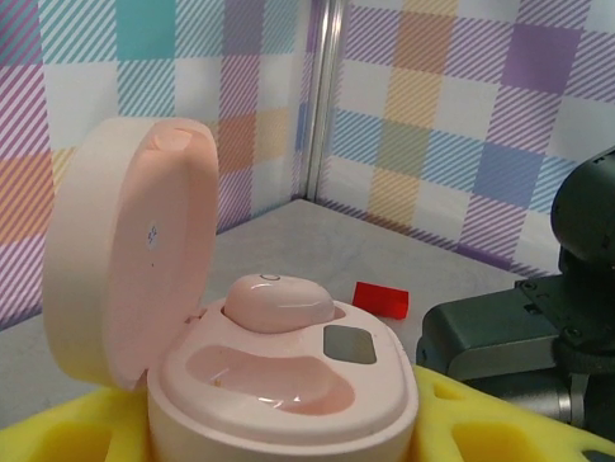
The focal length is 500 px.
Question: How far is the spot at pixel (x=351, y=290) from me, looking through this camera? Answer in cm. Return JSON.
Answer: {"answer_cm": 64.6}

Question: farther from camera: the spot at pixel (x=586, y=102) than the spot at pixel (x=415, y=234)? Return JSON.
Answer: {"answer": false}

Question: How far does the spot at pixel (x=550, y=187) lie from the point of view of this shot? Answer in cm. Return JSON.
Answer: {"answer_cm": 76.3}

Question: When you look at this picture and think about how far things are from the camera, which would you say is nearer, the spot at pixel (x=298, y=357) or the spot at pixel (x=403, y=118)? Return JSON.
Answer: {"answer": "spot at pixel (x=298, y=357)"}

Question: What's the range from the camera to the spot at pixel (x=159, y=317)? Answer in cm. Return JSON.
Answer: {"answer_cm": 7.9}

